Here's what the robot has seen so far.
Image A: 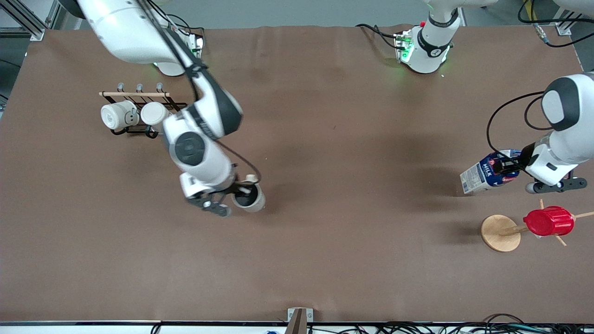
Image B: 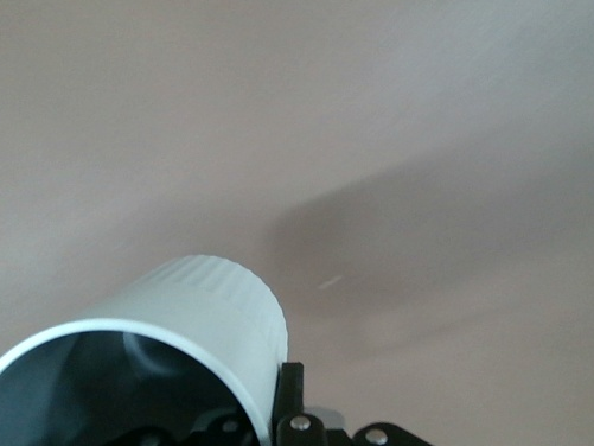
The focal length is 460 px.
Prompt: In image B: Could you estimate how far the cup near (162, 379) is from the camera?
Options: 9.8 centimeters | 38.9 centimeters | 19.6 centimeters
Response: 19.6 centimeters

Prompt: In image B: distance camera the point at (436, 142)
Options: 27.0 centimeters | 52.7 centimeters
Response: 27.0 centimeters

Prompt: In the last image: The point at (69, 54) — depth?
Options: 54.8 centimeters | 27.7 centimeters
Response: 27.7 centimeters

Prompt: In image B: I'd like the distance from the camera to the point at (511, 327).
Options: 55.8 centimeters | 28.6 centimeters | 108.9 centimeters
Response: 28.6 centimeters

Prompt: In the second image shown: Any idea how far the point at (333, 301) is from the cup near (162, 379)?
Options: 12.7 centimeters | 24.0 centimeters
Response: 12.7 centimeters

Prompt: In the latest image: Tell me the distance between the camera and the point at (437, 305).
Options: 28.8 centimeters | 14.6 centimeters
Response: 28.8 centimeters

